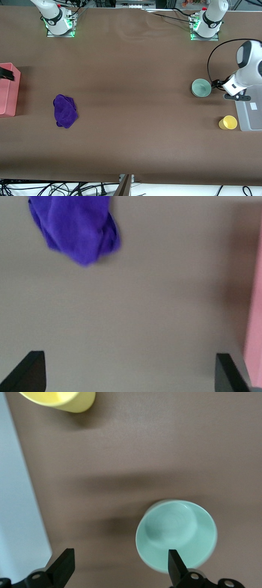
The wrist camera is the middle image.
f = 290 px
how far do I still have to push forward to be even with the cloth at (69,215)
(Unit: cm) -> 28.4
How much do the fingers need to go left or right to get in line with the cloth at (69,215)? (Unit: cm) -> 11.0 left
